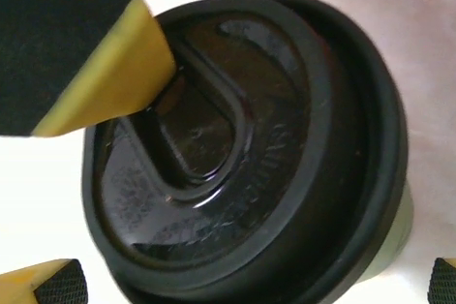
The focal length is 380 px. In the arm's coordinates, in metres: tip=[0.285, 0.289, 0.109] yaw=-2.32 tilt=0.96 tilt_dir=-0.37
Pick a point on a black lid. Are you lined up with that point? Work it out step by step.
Black lid: at (242, 198)
Going straight down, the gripper lands at: (259, 278)
Offset right in the picture ≈ 0.006 m (measured in the arm's xy plane; from this camera angle, the point appears left of the landing spot)
Offset up in the picture ≈ 0.015 m
Picture right, in the arm's axes = (cos(yaw), sin(yaw)) = (cos(-2.32), sin(-2.32)) = (-0.681, -0.732)
Picture up, in the arm's axes = (-sin(yaw), cos(yaw)) = (0.732, -0.681)
Move = offset right × picture right + offset up × picture up = 0.006 × (-0.681, -0.732) + 0.015 × (0.732, -0.681) = (0.007, -0.015) m
Target = tip + move = (0.285, 0.289) + (0.007, -0.015) = (0.292, 0.274) m
Distance to move = √(0.007² + (-0.015)²) = 0.017 m
Lined up (within 0.02 m)? 0.017 < 0.02, so yes
